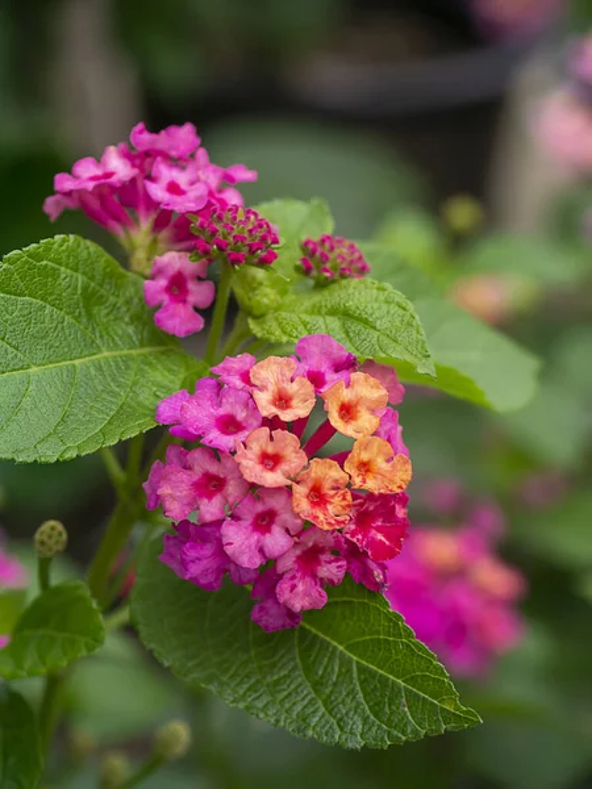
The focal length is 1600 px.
Before I do anything, I need to know how wide the lantana flower cluster at [284, 479] is. Give it in millimetres.
It's about 35 mm across.
How long is the magenta flower at [149, 190] physically? Give it in millimetres.
About 30 mm.
Checking: how far is the magenta flower at [149, 190] from the lantana flower cluster at [284, 479]? Give it in millimetres.
That's roughly 47 mm.
